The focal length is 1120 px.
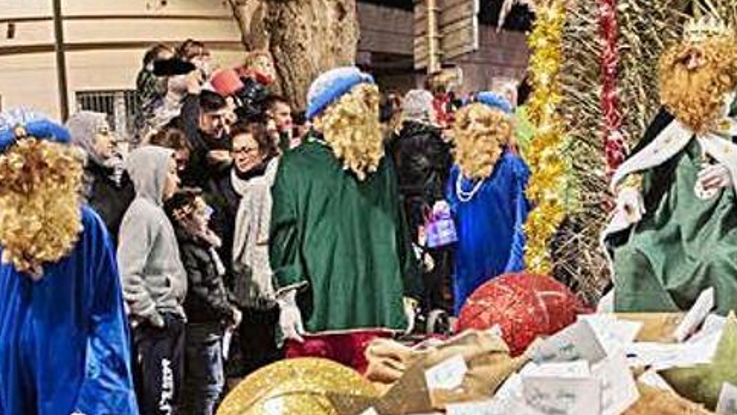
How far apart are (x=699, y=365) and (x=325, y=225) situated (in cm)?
263

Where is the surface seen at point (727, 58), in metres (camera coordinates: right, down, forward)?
(1.35, -0.56, 4.26)

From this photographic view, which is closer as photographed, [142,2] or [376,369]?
[376,369]

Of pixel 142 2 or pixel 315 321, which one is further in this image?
pixel 142 2

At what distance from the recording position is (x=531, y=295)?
3.91m

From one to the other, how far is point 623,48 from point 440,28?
7.31 meters

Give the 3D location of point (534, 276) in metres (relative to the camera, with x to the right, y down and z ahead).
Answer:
(0.60, 0.25, 4.07)

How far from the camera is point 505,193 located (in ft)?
20.5

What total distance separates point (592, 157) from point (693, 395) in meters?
3.42

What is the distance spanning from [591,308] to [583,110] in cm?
121

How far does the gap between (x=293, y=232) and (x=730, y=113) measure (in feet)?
6.40

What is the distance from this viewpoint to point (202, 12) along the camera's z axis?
18.0m

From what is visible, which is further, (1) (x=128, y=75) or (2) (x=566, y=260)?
(1) (x=128, y=75)

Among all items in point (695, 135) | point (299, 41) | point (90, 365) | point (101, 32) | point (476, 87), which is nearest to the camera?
point (90, 365)

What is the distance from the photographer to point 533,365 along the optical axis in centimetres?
269

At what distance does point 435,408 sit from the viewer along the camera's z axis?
2.72 metres

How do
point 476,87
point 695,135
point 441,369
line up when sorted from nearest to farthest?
1. point 441,369
2. point 695,135
3. point 476,87

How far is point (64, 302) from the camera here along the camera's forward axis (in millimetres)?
3514

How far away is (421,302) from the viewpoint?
8.29 metres

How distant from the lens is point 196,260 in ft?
18.8

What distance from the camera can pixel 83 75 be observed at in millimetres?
17666

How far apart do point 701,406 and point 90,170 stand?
3.86 metres

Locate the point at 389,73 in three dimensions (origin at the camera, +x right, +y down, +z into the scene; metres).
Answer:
(0.43, -2.73, 22.98)
